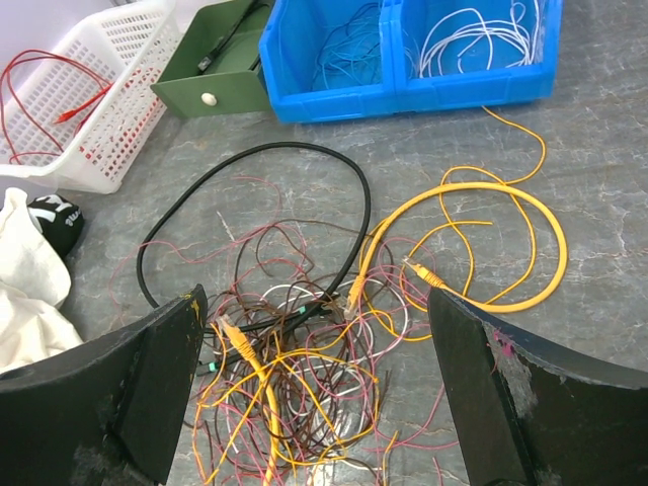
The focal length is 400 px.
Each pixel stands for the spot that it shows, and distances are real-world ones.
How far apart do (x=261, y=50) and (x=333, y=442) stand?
16.75 inches

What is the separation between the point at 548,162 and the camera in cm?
38.4

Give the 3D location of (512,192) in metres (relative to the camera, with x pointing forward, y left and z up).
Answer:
(0.375, -0.182, 0.049)

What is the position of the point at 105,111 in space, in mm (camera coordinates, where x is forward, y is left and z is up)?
(525, 290, 177)

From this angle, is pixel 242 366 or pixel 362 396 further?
pixel 242 366

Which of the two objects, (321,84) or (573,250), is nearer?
(573,250)

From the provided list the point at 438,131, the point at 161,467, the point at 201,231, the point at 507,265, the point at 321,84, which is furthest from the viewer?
the point at 321,84

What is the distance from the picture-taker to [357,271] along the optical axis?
1.300 ft

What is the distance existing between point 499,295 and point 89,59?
31.24 inches

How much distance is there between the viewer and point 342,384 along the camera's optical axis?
1.135 feet

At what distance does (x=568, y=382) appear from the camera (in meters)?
0.067

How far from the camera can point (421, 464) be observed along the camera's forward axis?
0.300 metres

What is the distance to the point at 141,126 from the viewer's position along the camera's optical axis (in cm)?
59.9

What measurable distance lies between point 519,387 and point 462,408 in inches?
1.50

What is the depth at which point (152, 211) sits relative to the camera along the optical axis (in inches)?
21.47

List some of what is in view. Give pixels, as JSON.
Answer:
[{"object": "tangled cables", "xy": [294, 374]}]

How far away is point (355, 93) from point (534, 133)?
0.192m

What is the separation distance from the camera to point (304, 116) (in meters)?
0.493
